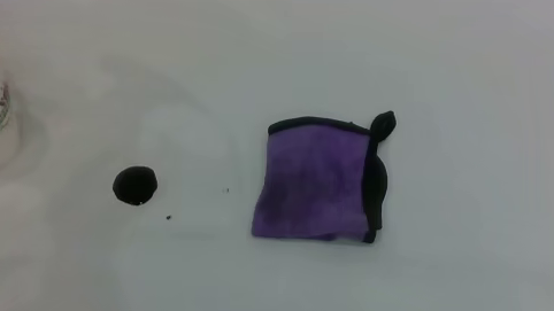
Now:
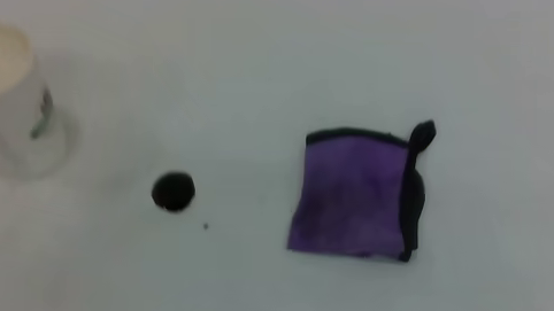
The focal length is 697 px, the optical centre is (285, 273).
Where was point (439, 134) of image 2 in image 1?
[399, 124]
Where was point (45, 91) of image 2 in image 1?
[5, 86]
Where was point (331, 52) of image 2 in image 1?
[290, 51]
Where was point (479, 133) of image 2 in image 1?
[438, 121]
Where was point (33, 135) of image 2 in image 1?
out of view
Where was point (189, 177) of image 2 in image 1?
[151, 171]
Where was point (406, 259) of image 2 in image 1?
[371, 241]
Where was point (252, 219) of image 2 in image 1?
[216, 209]
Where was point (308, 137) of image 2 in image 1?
[270, 127]
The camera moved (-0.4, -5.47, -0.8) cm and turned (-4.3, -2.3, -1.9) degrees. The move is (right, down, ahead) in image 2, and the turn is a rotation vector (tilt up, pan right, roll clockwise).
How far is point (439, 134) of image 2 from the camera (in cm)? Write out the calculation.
Same point in image 1: (399, 124)
Lens distortion: small
Without the rotation = (399, 124) rotated by (4.3, 2.3, 1.9) degrees = (436, 71)
Disparity in y = 71 − 134 = -63 px
Pixels from centre = 71 − 273 = -202 px
Depth = (focal length × move down − pixels from centre × move ahead) / disparity = (697 × (-5.47) − (-202) × (-0.8)) / (-63) = (-3812.59 − 161.6) / (-63) = -3974.19 / (-63) = 63.1 cm
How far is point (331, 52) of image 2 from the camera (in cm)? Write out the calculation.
Same point in image 1: (290, 51)
Lens distortion: small
Without the rotation = (290, 51) rotated by (4.3, 2.3, 1.9) degrees = (327, -8)
Disparity in y = -8 − 52 = -60 px
Pixels from centre = -8 − 273 = -281 px
Depth = (focal length × move down − pixels from centre × move ahead) / disparity = (697 × (-5.47) − (-281) × (-0.8)) / (-60) = (-3812.59 − 224.8) / (-60) = -4037.39 / (-60) = 67.3 cm
